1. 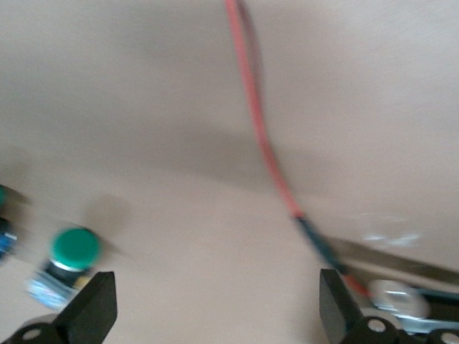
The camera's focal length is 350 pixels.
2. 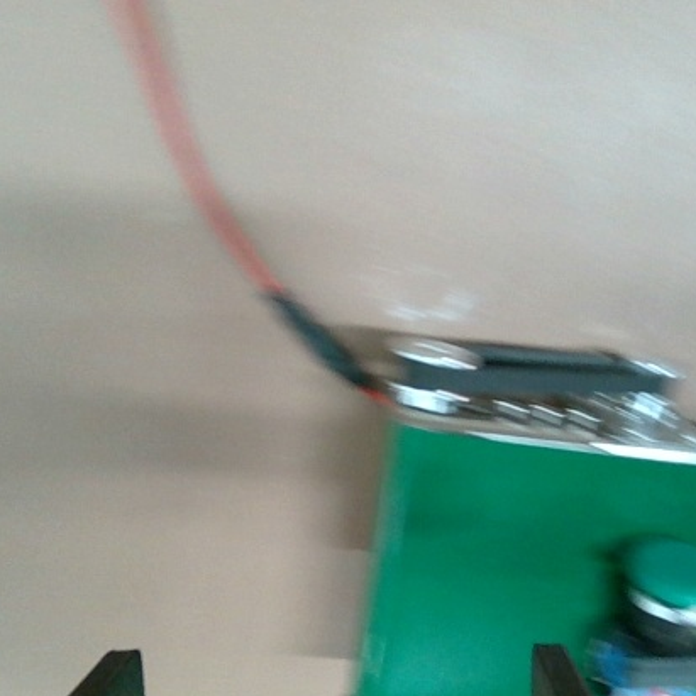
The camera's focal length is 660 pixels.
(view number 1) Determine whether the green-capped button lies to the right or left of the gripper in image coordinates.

Left.

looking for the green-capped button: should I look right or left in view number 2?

Right.

